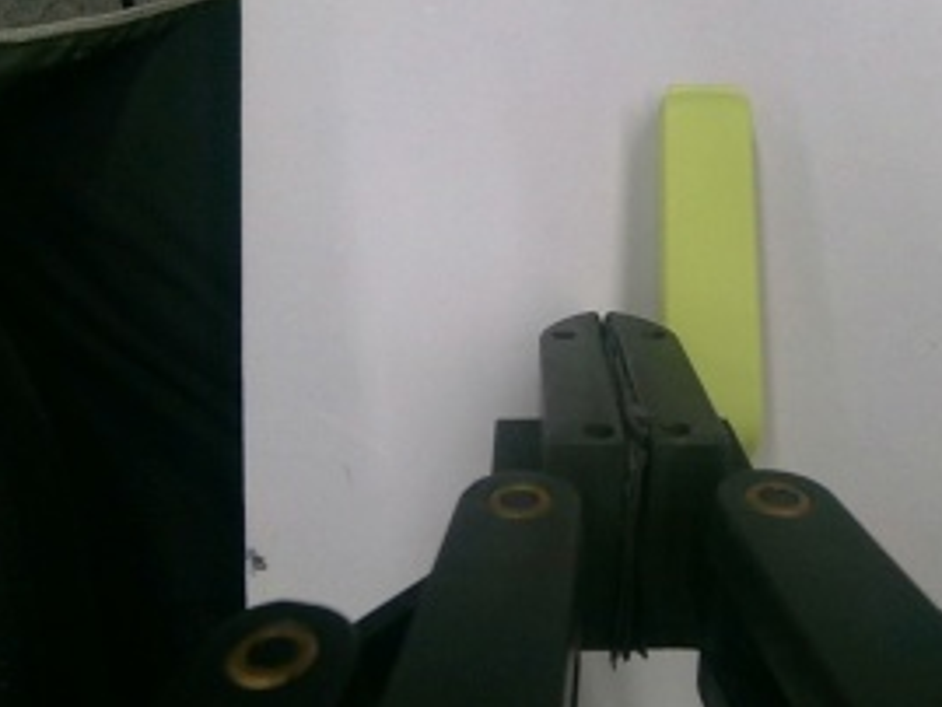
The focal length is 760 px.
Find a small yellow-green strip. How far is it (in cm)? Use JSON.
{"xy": [709, 239], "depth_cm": 11.0}
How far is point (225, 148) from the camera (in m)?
0.244
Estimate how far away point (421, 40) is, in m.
0.130
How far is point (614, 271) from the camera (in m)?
0.118
